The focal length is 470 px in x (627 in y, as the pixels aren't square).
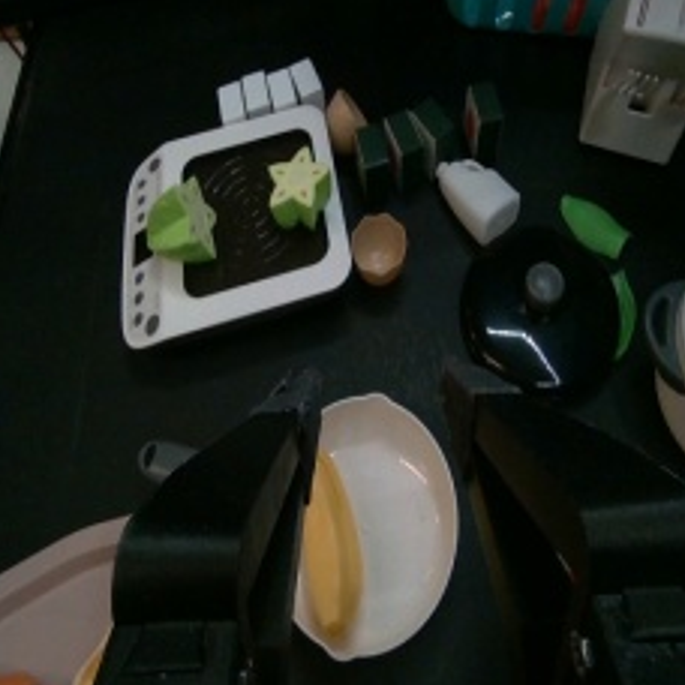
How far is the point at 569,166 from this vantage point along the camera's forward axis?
1.278 feet

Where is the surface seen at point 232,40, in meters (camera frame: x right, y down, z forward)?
(-0.122, -0.252, 0.521)

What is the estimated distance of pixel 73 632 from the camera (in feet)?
0.929

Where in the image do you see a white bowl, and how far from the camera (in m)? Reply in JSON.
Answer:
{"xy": [380, 533], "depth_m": 0.285}

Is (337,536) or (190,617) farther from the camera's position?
(337,536)

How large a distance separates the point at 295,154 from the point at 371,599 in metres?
0.260

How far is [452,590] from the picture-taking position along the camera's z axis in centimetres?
27.1

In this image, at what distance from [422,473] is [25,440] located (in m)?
0.283

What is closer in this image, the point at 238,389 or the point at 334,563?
the point at 334,563

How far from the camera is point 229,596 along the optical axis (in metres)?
0.071

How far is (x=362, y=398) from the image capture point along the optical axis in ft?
1.019

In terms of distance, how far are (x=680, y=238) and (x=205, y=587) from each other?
0.401 meters

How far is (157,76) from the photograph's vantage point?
0.511m

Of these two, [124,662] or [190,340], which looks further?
[190,340]

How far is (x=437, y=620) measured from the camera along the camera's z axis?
26.7cm

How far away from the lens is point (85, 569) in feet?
0.968

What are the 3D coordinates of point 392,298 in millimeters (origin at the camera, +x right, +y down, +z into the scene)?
(38, -25, 357)

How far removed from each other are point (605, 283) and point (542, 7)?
0.224 metres
